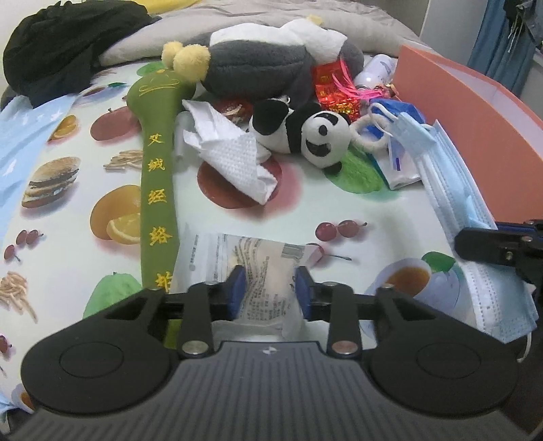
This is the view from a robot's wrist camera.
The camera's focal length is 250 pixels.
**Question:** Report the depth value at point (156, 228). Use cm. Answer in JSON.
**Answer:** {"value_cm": 17.0}

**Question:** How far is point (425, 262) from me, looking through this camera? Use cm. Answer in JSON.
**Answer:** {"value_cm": 19.4}

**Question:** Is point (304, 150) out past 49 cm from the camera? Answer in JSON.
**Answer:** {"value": false}

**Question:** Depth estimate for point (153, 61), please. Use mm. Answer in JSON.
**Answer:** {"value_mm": 453}

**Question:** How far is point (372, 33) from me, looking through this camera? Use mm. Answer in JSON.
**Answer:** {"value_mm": 538}

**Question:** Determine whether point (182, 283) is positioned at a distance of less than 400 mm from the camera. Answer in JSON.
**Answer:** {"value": true}

